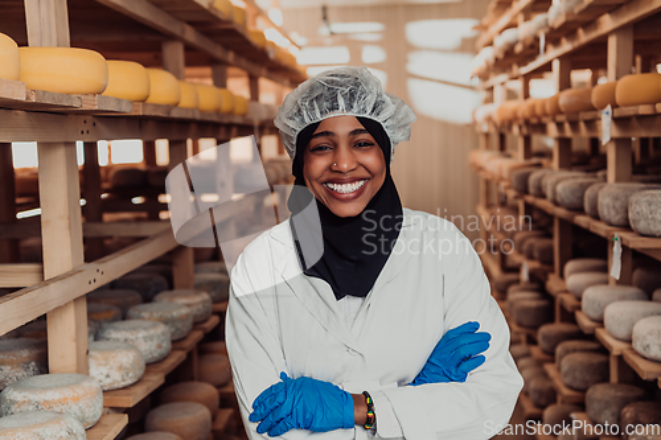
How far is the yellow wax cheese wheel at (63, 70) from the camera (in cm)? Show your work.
Opposite edges: (20, 69), (107, 73)
Physical size ~ 23.1 cm
Size in pixels = sqrt((107 - 20)**2 + (73 - 69)**2) = 87 px
Focal length ~ 640 px
Distance from the camera = focal length * physical size / size in pixels = 640 * 23.1 / 87 = 169.9 cm
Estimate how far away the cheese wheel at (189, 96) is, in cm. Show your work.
Opposite edges: (188, 82), (188, 107)
Physical size ~ 11.3 cm
Size in pixels = 107 - 82 = 25 px
Distance from the camera = focal length * physical size / size in pixels = 640 * 11.3 / 25 = 289.3 cm
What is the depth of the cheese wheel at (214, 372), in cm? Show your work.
Opposite edges: (216, 353), (216, 386)
Physical size ~ 17.9 cm
Size in pixels = 386 - 353 = 33 px
Distance from the camera = focal length * physical size / size in pixels = 640 * 17.9 / 33 = 347.2 cm
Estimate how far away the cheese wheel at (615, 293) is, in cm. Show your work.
Opposite edges: (585, 314), (641, 289)
Physical size ~ 29.3 cm
Size in pixels = sqrt((641 - 585)**2 + (314 - 289)**2) = 61 px
Distance from the camera = focal length * physical size / size in pixels = 640 * 29.3 / 61 = 307.4 cm
